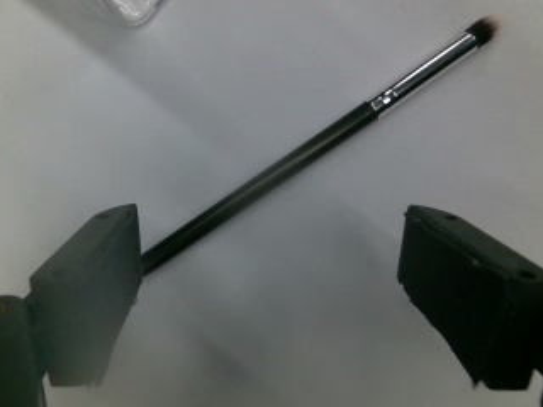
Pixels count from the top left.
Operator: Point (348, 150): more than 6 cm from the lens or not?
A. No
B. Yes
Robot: B.
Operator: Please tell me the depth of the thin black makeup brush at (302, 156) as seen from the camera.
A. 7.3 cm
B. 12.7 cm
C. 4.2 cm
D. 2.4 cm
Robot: B.
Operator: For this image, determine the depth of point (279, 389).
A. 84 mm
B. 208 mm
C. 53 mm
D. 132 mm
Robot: D.
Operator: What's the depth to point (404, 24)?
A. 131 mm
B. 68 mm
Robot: A.
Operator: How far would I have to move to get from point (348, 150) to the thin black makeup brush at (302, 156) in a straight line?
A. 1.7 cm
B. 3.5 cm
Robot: A.
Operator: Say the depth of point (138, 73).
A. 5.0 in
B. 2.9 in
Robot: A.
